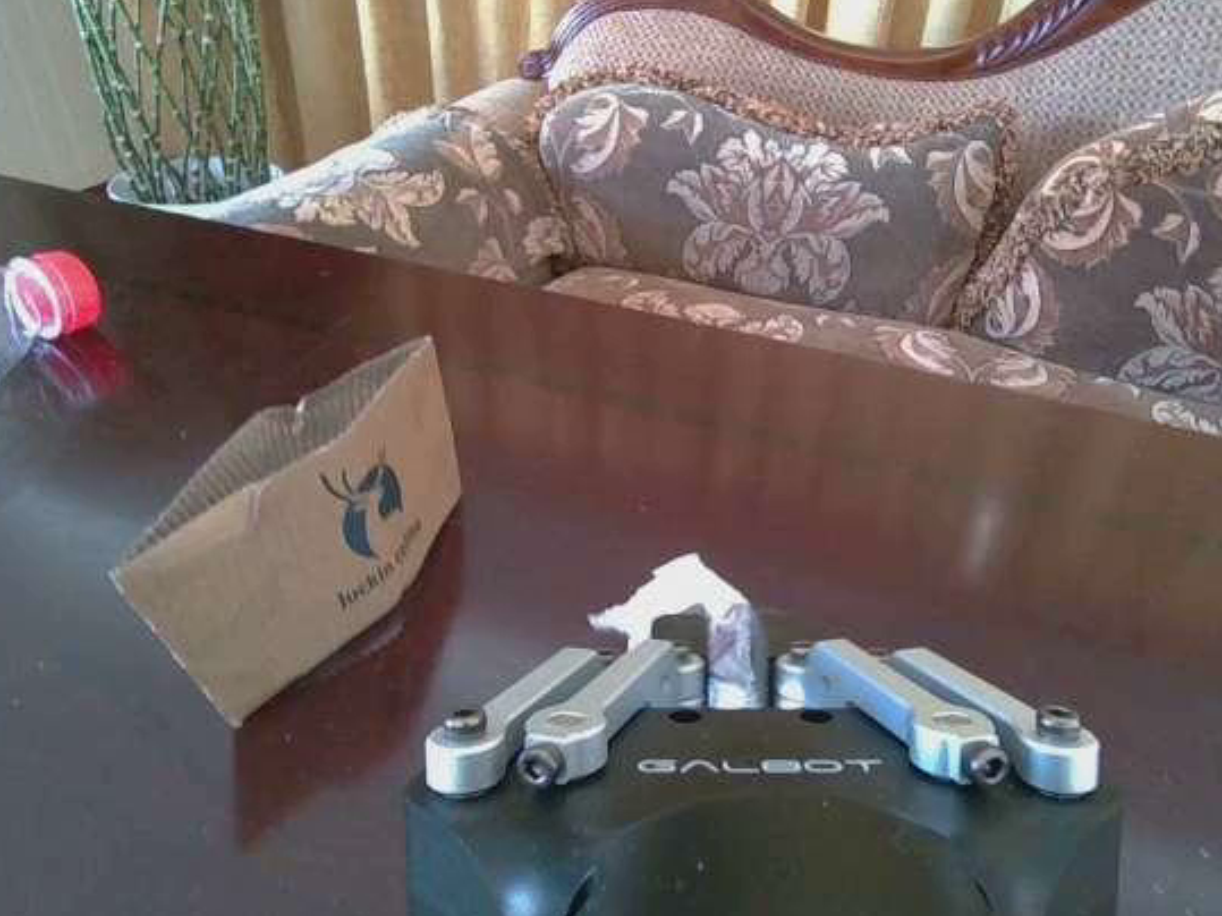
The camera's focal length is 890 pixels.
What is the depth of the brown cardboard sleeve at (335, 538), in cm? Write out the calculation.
True size ≈ 6.2 cm
Edge pixels: (242, 427), (392, 606)
Size in pixels = √((392 - 242)² + (606 - 427)²) = 234 px
Depth = focal length × true size / size in pixels = 890 × 6.2 / 234 = 23.6 cm
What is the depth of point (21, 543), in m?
0.263
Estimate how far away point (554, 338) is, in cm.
38.0
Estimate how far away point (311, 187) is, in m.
1.097
